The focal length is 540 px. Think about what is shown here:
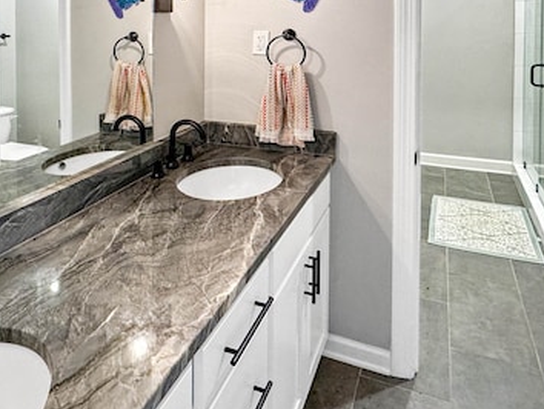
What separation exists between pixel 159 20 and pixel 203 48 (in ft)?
1.24

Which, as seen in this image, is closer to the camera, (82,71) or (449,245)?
(82,71)

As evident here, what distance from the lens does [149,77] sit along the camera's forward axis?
207 centimetres

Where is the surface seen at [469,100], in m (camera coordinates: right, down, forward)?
(1.94, -1.04, 5.47)

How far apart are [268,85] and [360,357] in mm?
1231

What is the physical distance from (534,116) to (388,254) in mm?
3054

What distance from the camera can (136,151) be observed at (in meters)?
2.00

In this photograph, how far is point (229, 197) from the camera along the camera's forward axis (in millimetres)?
2156

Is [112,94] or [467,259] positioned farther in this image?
[467,259]

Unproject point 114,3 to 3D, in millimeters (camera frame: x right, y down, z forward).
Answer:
(-566, -720, 1831)

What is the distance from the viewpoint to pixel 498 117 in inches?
213

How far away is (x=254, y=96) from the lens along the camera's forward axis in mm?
2432

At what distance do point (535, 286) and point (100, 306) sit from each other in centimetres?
275

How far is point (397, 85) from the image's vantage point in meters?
2.16

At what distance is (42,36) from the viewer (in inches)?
59.5

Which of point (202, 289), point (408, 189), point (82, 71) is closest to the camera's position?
point (202, 289)

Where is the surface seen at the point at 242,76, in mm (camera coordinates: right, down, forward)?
(-140, -592, 2430)

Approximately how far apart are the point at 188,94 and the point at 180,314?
4.95 ft

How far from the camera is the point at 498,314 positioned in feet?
9.44

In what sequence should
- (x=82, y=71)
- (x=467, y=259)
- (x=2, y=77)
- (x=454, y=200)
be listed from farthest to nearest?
(x=454, y=200)
(x=467, y=259)
(x=82, y=71)
(x=2, y=77)

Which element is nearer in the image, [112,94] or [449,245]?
[112,94]

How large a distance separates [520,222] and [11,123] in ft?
12.3

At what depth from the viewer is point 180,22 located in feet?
7.32
